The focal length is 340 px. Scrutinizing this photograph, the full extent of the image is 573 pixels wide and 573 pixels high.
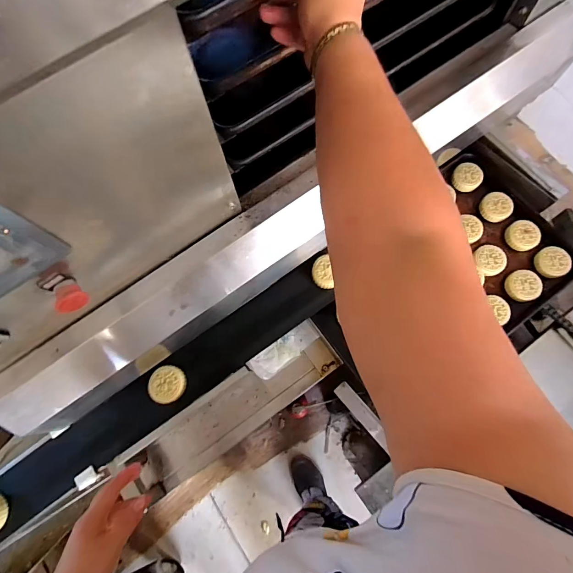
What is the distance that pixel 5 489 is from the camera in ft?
2.204

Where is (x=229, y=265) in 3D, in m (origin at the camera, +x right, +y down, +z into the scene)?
(-0.094, -0.035, 0.564)

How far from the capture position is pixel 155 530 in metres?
1.242

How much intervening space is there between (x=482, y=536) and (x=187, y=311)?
0.478 metres

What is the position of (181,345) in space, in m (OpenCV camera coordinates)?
(-0.211, 0.119, 0.687)

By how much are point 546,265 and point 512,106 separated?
376 millimetres

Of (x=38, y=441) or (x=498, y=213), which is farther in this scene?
(x=498, y=213)

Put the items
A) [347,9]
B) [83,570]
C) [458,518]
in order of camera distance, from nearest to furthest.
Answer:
[458,518], [347,9], [83,570]

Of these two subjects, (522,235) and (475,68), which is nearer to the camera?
(475,68)

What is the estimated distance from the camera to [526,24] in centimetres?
64.9

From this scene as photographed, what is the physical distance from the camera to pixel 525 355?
2.624 feet

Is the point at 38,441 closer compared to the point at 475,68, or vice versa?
the point at 475,68

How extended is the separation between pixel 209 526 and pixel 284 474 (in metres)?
0.330

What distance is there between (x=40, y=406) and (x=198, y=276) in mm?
309

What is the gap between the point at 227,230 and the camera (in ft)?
1.813

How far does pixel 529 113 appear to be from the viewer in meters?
1.681

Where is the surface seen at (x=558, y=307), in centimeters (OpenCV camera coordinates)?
(65.2, 5.1, 82.2)

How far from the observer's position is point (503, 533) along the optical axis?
0.161m

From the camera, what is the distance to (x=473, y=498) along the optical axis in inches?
6.84

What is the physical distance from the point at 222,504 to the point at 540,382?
1133 millimetres

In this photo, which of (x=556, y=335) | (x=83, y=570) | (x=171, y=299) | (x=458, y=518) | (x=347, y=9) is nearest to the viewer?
(x=458, y=518)

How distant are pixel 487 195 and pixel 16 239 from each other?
95.9cm

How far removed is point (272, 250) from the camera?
58.0 centimetres
